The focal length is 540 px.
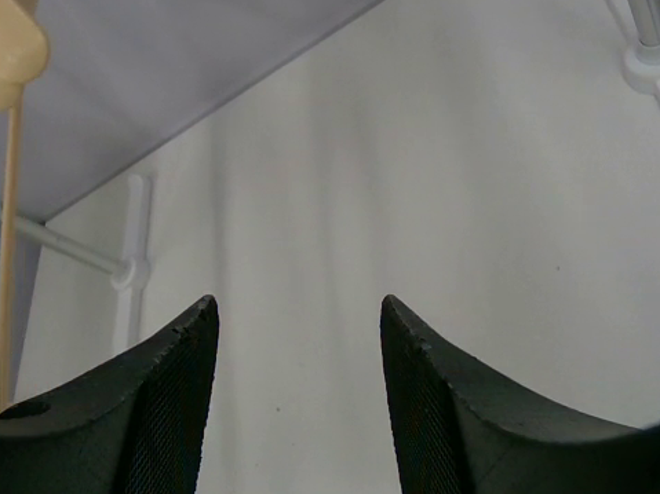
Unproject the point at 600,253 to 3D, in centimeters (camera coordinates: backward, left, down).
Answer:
(-45.6, -22.5, 0.6)

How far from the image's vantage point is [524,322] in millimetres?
470

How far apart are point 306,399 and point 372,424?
0.273 ft

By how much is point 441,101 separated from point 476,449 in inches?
23.23

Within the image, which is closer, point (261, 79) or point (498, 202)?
point (498, 202)

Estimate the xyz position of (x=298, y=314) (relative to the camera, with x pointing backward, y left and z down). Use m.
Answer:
(-0.613, 0.036, 0.076)

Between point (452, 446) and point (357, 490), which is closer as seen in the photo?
point (452, 446)

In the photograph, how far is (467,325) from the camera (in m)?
0.497

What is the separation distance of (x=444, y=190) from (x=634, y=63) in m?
0.202

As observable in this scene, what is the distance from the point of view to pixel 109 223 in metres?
0.924

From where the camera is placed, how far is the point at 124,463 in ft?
0.232

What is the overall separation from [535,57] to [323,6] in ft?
1.093

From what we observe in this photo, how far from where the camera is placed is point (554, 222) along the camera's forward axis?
1.600 feet

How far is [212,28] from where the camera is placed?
77.2 centimetres

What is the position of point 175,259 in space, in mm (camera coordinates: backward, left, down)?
(-780, 225, 18)

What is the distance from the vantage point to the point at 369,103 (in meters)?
0.678

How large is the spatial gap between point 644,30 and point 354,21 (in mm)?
411

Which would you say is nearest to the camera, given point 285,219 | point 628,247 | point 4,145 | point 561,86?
point 628,247

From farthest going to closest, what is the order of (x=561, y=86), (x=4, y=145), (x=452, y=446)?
(x=4, y=145)
(x=561, y=86)
(x=452, y=446)

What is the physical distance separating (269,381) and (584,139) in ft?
1.323

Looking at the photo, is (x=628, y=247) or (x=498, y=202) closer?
(x=628, y=247)

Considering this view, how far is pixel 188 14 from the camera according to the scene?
74.8cm

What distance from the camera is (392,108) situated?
2.143 ft
